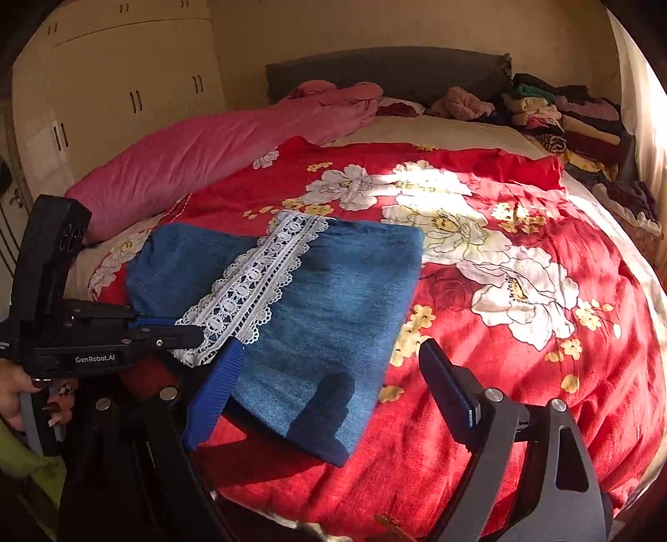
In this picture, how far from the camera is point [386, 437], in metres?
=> 0.140 m.
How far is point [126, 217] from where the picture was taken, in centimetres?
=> 47.7 cm.
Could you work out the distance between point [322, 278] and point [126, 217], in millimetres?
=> 581 mm.
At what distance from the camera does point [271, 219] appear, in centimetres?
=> 36.6 cm.
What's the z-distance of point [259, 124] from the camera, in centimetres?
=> 66.3 cm.
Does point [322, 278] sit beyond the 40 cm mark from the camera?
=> No.
